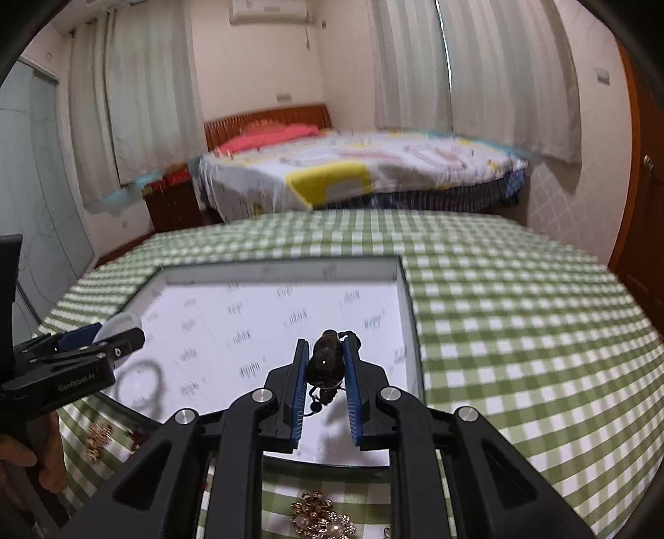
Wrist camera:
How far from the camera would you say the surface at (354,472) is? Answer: Roughly 11.1 cm from the viewpoint.
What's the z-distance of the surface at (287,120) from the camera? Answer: The depth is 225.2 cm.
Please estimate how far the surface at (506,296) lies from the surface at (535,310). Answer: Somewhere around 4.0 cm.
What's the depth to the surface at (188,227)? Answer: Depth: 196.2 cm.
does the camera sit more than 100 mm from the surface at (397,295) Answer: Yes
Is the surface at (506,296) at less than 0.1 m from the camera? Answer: No
